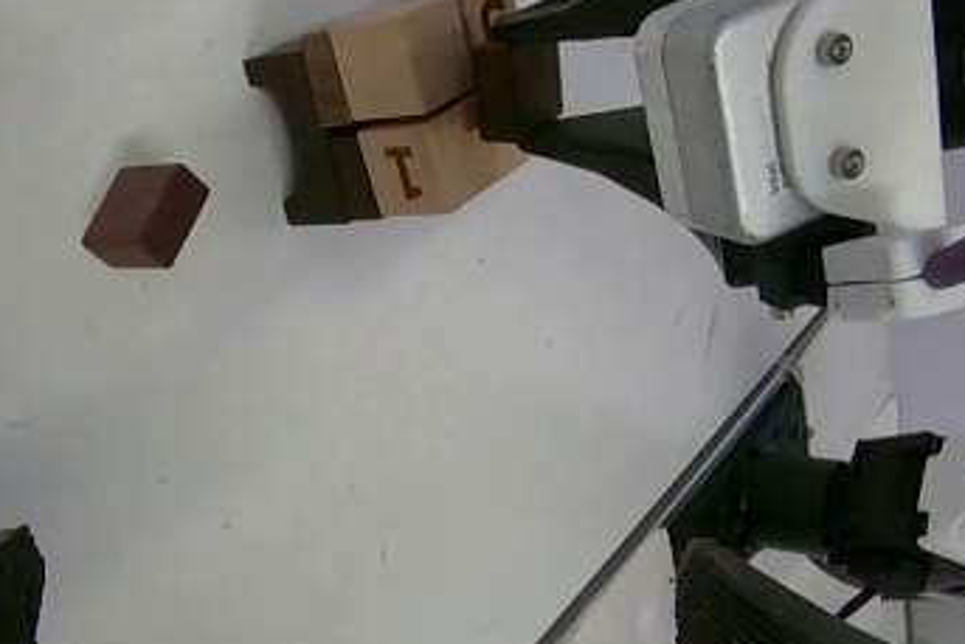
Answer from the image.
### Side offset from my fingertips to the small dark brown block at pixel (x=153, y=203)? Use millimeters. Digits only. Positive means right.
-67

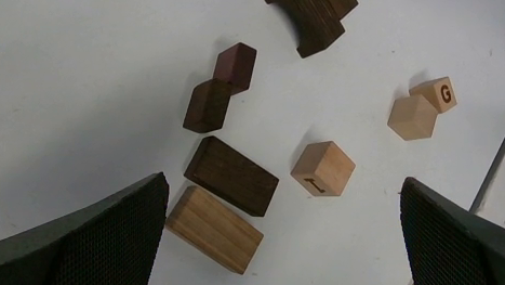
### Side offset from my fingertips to the tan cube at pixel (x=322, y=170)? Use millimeters. Digits only. Use signs: + is right.
22

